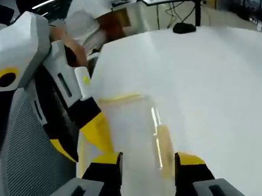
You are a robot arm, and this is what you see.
The distance from the camera to the seated person at 94,5 is 52.6 cm.
Along the camera's viewing axis, point 214,115 is 18.0 cm out.
Along the camera's viewing axis, the container at 130,138 is 20.9 cm out.
The estimated distance from the container at 130,138 to point 61,165 is 17.9 cm.
The Euclidean distance from the yellow latch at 161,145 to the seated person at 94,5 measures 76.3 cm.
The range from the camera to the yellow latch at 161,145 is 18.5 cm.
The camera is separated from point 68,24 by 57.7 cm.
